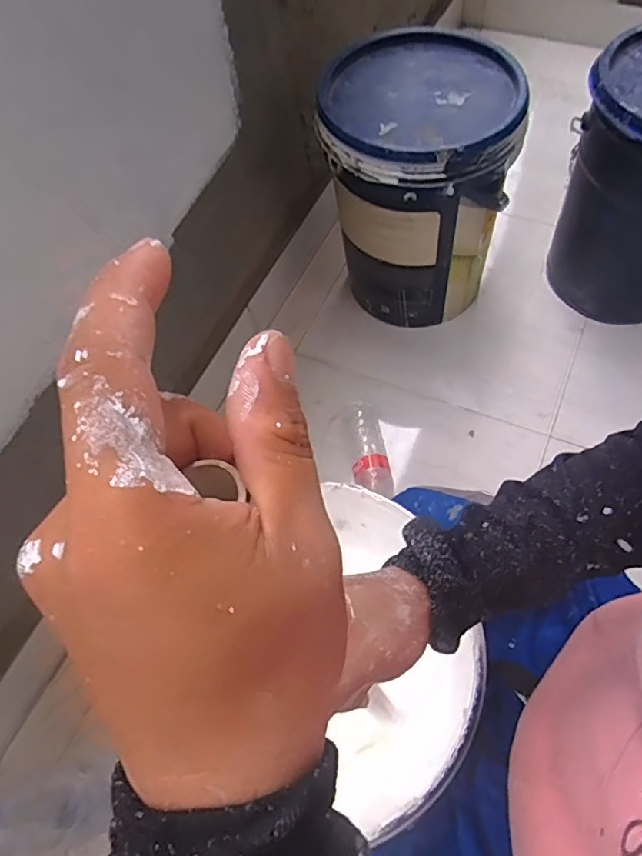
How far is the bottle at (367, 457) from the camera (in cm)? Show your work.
Edges: (358, 404), (377, 494)
Physical size ≈ 15.7 cm
Apparent size = √((377 − 358)² + (494 − 404)²) = 92 px
Focal length ≈ 550 px
Distance from the camera = focal length × physical size / apparent size = 550 × 15.7 / 92 = 93.9 cm
